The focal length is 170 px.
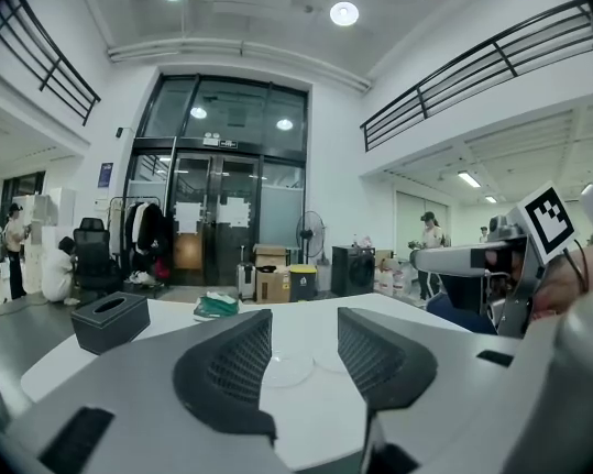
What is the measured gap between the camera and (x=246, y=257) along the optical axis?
9.896ft

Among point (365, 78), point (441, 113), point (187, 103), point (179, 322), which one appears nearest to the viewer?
point (179, 322)

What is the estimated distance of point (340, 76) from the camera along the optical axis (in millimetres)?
2904

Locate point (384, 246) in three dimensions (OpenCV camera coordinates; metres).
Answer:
(2.048, 0.247, 3.582)

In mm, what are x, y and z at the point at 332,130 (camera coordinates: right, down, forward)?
(780, -2335, 3173)

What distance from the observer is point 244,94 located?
2952 mm

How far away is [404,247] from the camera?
3840 millimetres

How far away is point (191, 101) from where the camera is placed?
8.543 ft

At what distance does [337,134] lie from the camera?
10.507ft

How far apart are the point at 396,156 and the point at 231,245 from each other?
3362mm

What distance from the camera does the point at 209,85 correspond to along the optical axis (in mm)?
2700

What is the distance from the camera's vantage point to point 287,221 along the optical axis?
327.1cm

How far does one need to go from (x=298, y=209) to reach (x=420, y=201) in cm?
369.8

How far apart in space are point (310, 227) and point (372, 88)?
383.4 cm

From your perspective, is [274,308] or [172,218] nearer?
[274,308]

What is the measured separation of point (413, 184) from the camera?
3.919 m

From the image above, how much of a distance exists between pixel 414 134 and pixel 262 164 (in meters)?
2.744

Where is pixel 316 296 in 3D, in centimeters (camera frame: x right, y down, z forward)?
(33.5, 102.9, 277.2)

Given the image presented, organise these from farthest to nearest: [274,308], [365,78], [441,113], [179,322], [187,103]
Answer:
[365,78], [187,103], [441,113], [274,308], [179,322]

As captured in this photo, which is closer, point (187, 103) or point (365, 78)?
point (187, 103)

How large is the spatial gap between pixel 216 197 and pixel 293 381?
310.4cm

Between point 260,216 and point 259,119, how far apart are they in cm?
214.5
